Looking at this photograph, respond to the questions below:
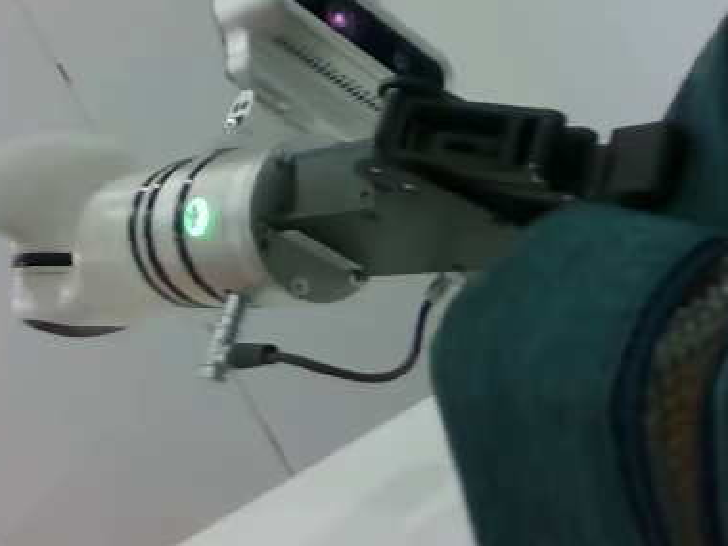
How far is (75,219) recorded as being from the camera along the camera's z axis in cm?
49.2

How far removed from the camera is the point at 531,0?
0.972m

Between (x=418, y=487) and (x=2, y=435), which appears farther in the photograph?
(x=2, y=435)

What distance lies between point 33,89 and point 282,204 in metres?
1.035

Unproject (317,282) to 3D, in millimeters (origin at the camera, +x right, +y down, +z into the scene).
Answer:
(-17, 3, 417)

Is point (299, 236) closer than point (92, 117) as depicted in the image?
Yes

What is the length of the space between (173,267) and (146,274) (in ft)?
0.066

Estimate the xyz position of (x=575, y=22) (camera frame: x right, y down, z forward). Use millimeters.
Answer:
(169, -200, 924)

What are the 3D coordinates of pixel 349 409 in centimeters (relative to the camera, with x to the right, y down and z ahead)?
(-1.8, 16.9, 143.9)

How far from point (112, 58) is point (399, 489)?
2.768 ft

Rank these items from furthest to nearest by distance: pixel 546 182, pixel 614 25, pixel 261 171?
pixel 614 25
pixel 261 171
pixel 546 182

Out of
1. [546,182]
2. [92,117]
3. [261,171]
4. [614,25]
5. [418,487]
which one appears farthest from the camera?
[92,117]

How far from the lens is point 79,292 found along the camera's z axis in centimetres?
49.0

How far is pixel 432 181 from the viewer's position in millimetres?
338

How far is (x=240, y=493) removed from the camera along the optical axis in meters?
1.434

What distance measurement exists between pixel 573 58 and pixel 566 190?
66.8 centimetres

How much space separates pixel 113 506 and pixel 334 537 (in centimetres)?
81.4

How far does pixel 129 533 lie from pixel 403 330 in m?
0.415

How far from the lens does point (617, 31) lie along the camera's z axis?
87.4 centimetres

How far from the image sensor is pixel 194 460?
1.422 meters

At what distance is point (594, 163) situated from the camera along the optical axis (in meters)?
0.317

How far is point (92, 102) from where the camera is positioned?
1.365 meters

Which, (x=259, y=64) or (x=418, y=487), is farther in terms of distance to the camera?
(x=418, y=487)
